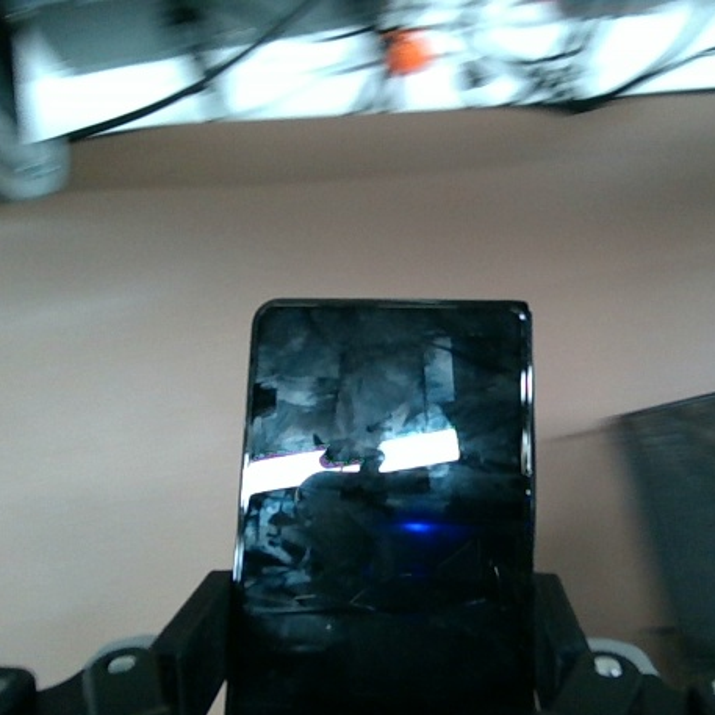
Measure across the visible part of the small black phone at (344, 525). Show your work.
Physical span ≈ 7.3 cm
Edge pixels: (240, 525), (532, 525)
Apparent span = 532 - 240 = 292 px
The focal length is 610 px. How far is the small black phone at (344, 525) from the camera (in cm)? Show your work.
Depth = focal length × physical span / apparent span = 610 × 7.3 / 292 = 15.2 cm
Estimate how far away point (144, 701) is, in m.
0.101
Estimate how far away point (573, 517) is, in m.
0.389
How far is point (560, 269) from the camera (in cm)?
42.0
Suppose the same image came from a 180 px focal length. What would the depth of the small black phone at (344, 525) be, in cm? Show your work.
Depth = focal length × physical span / apparent span = 180 × 7.3 / 292 = 4.5 cm
